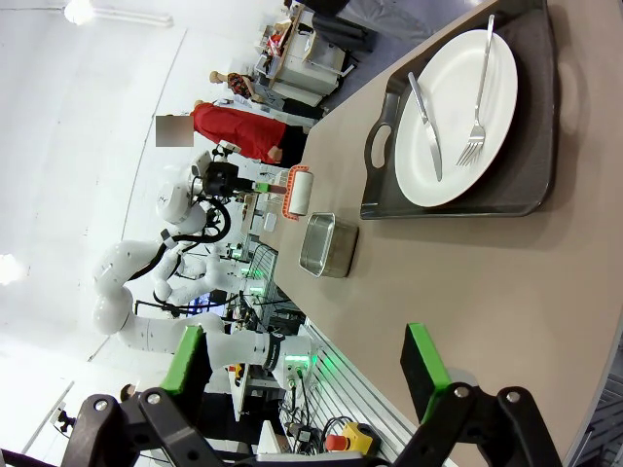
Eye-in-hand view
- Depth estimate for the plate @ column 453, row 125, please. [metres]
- 0.430 metres.
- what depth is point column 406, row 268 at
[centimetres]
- 49.0 centimetres.
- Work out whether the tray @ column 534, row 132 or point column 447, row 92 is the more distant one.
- Point column 447, row 92.
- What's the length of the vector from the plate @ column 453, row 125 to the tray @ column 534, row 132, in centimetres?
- 14.2 centimetres.
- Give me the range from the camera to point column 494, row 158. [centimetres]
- 35.5 centimetres.
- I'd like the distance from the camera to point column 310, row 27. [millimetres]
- 3801 millimetres.
